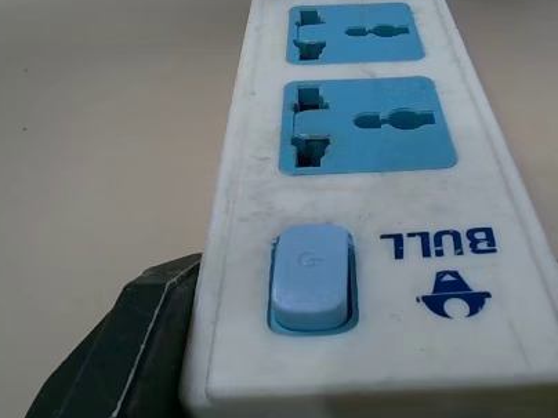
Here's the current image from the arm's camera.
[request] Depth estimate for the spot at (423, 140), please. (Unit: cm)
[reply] 9.6 centimetres.
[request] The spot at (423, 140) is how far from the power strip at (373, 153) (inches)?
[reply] 0.4 inches.
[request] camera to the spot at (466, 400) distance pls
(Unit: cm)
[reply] 6.4 centimetres.
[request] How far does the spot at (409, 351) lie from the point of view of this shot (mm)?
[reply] 67 millimetres.
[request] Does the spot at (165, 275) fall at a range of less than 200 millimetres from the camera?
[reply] Yes.
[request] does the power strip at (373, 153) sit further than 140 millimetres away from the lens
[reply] No.
